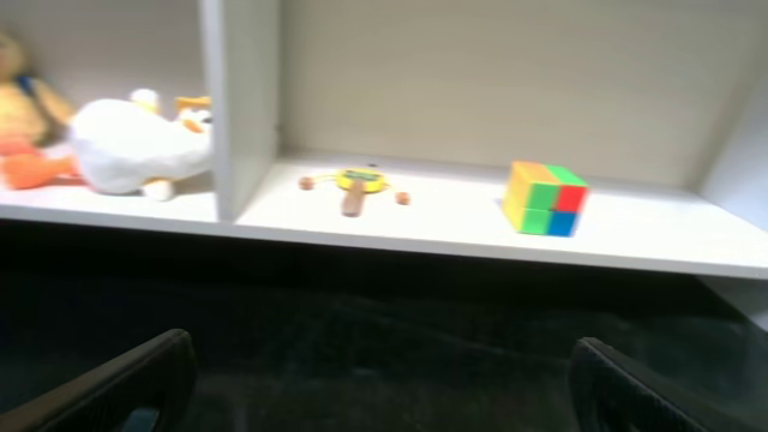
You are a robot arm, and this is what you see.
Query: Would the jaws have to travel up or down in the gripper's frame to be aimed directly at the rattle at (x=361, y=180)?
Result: down
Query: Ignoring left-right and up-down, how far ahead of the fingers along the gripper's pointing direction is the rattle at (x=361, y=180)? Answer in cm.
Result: roughly 29 cm
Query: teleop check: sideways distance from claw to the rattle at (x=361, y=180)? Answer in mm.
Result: 26 mm left
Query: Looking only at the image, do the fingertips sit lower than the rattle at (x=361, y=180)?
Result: yes
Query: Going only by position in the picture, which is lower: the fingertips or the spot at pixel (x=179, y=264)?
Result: the fingertips
